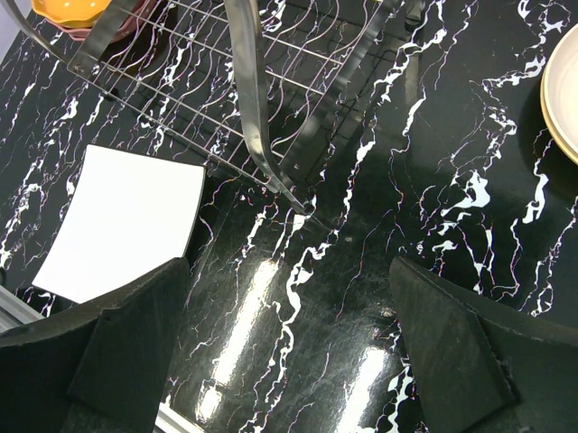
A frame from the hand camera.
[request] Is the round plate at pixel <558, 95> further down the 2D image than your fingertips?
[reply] No.
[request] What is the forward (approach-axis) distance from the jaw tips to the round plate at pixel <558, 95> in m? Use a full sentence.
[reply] Along where the gripper points, the separation between its tips and the round plate at pixel <558, 95> is 0.224 m.
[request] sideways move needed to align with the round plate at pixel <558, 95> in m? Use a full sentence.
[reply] To line the gripper up with the round plate at pixel <558, 95>, it needs to move 0.256 m to the right.
